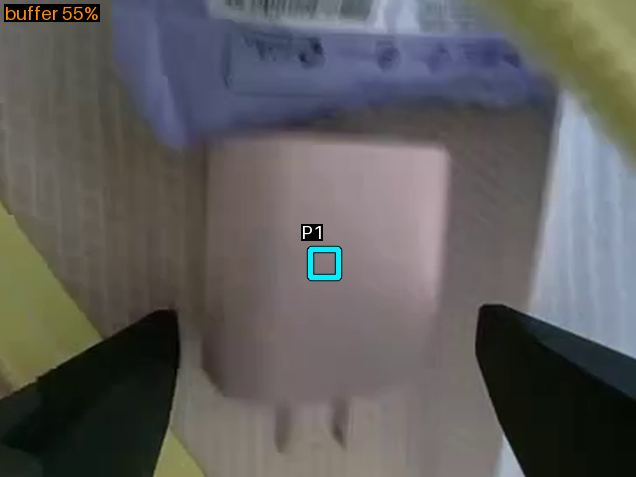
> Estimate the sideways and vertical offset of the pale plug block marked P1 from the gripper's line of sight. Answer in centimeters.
Left 0.3 cm / up 1.7 cm.
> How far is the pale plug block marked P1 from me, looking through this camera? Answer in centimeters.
Approximately 9.7 cm.
